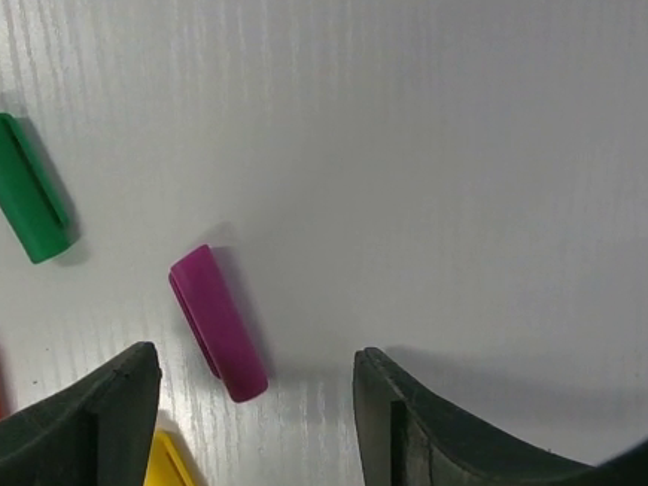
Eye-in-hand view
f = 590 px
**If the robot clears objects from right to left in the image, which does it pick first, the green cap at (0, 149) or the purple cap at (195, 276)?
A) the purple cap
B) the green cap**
A

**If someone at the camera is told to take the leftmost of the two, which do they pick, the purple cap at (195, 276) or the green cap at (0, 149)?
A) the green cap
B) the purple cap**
A

